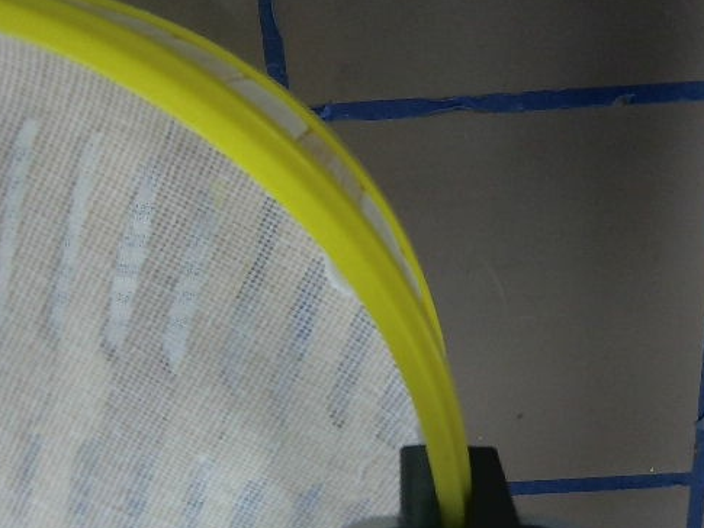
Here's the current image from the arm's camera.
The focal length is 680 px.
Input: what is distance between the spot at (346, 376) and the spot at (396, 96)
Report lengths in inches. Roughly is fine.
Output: Roughly 9 in in a straight line.
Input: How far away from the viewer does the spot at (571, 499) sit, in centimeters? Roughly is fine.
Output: Looks like 42 cm.
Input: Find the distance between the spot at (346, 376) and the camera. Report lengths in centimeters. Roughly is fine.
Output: It's about 15 cm away.
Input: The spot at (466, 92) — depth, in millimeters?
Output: 342 mm.
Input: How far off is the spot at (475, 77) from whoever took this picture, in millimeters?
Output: About 340 mm from the camera.
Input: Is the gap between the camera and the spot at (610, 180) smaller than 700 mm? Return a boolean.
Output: true
